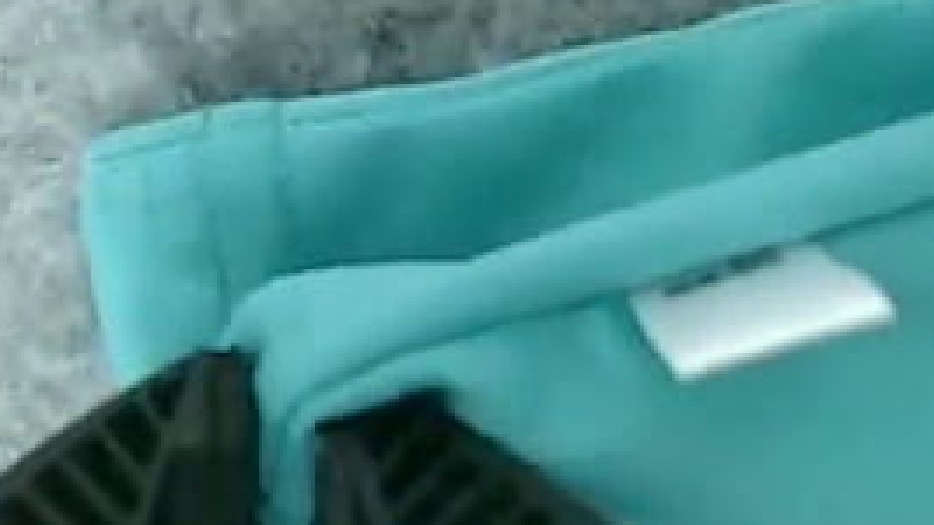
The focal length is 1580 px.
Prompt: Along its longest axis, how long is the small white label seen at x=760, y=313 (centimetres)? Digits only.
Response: 1.8

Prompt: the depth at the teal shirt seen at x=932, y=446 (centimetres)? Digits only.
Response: 12.7

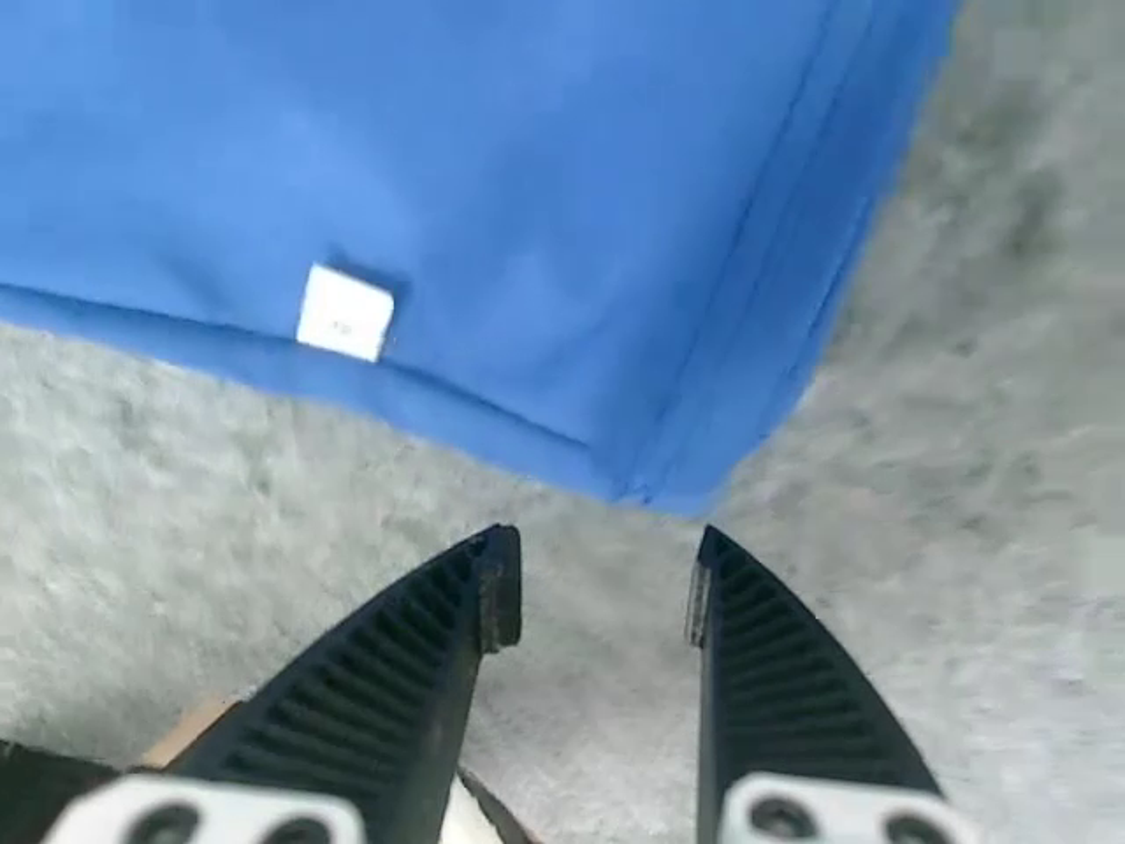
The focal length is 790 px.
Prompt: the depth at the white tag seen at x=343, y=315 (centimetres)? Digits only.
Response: 15.6

